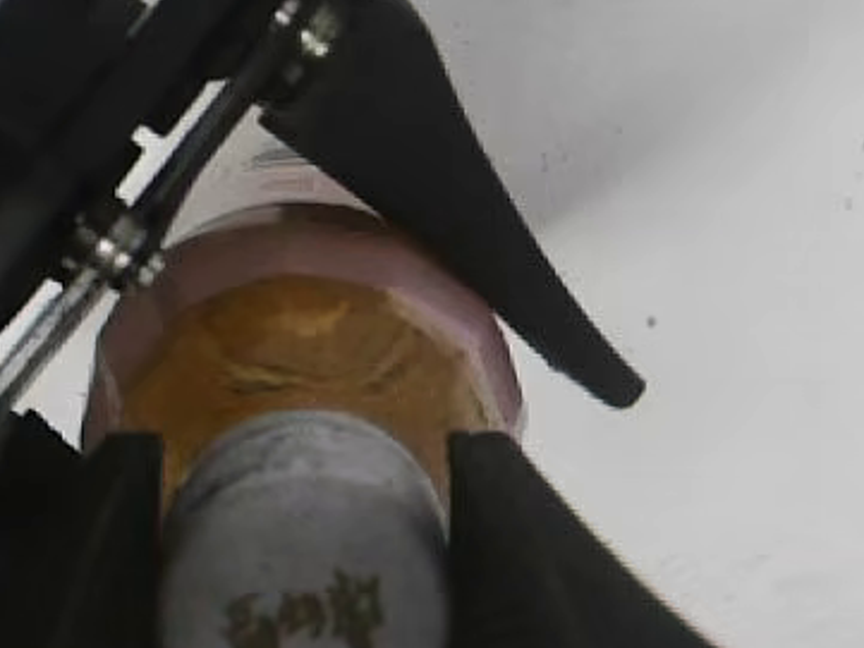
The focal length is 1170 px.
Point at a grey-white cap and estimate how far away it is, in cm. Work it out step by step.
Position in the image: (307, 553)
Opposite edges: (163, 583), (446, 583)
Size in the image = 446 - 163 = 283 px
True size: about 2.5 cm
Distance = focal length * true size / size in the image = 1170 * 2.5 / 283 = 10.3 cm
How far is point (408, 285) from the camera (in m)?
0.149
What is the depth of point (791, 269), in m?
0.321
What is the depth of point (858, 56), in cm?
31.2
